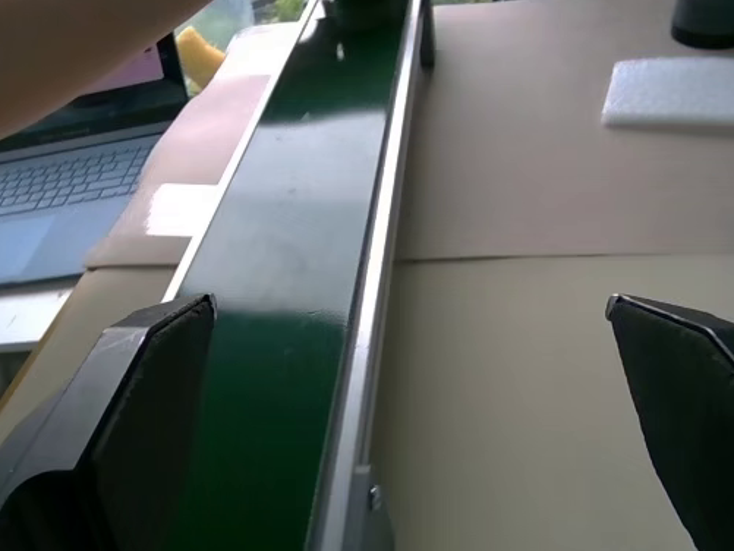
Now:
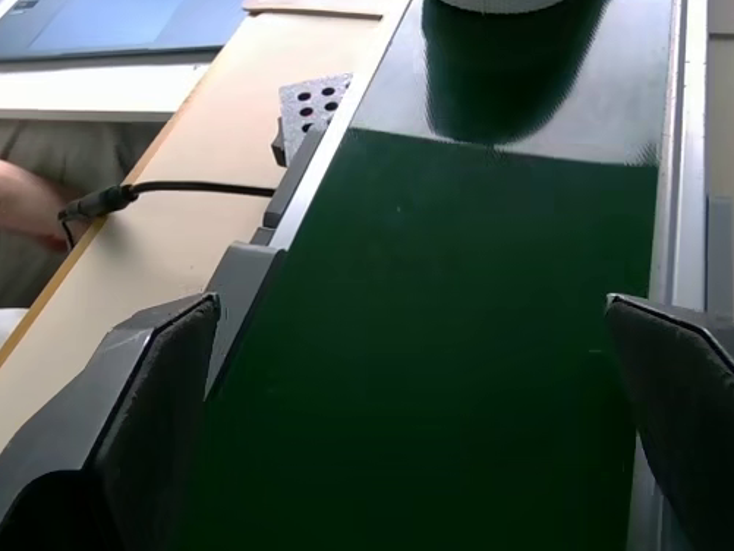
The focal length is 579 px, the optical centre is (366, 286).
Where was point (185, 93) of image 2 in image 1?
[49, 319]
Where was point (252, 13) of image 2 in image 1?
[90, 269]
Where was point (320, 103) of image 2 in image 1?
hidden
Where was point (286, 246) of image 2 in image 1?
hidden
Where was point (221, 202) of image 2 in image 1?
hidden
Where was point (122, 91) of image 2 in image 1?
out of view
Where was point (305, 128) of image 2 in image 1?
hidden
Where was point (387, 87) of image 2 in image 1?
hidden
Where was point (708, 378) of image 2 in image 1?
on the gripper
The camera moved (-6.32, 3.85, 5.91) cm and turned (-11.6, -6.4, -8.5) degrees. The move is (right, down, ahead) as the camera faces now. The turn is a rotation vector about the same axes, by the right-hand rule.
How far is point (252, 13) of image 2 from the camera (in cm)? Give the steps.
In image 1: (90, 269)
Lens distortion: small
With the camera's turn undone = (90, 269) rotated by (11.6, 6.4, 8.5) degrees = (172, 117)
Disparity in y = 117 − 13 = 104 px
Pixels from centre = 117 − 286 = -169 px
Depth = (focal length × move down − pixels from centre × move ahead) / disparity = (579 × 3.85 − (-169) × 5.91) / 104 = (2229.15 − (-998.79)) / 104 = 3227.94 / 104 = 31.0 cm
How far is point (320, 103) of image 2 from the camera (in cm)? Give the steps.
In image 1: hidden, so can't triangulate
Depth ≈ 21.6 cm
